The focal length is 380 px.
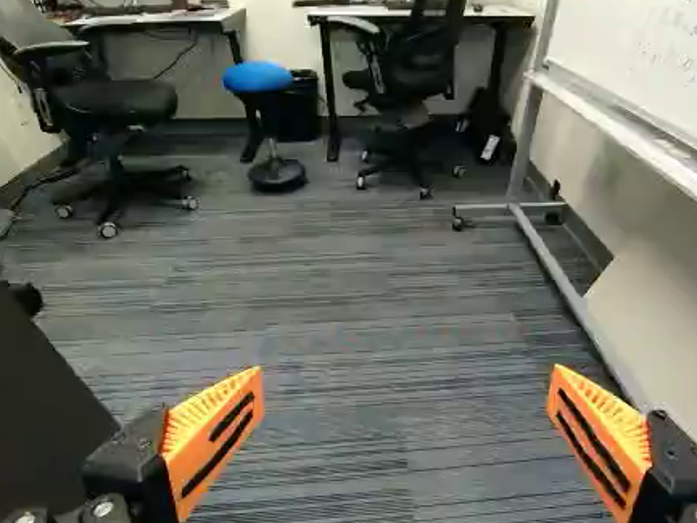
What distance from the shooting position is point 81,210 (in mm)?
2172

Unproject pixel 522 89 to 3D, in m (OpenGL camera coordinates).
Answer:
(1.062, 1.052, -2.300)

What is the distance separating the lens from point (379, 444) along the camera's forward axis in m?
1.006

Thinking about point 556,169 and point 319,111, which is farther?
point 319,111

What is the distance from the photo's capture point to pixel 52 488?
29.45 inches

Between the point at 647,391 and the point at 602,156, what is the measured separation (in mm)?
982

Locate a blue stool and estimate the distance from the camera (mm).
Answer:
(256, 79), 1888 mm

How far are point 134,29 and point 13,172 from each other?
1105mm

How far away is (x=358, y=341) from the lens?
1.310 m

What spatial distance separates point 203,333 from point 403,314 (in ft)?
2.331

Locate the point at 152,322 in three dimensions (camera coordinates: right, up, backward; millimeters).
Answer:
(-700, -224, -1459)

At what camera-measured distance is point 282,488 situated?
0.945 meters

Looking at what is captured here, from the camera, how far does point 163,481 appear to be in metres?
0.120

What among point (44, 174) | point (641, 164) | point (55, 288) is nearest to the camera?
point (641, 164)

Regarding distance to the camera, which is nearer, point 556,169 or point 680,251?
point 680,251

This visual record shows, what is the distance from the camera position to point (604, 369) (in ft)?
3.669

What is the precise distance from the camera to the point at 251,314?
1463 millimetres

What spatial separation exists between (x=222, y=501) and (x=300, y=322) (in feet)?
2.010
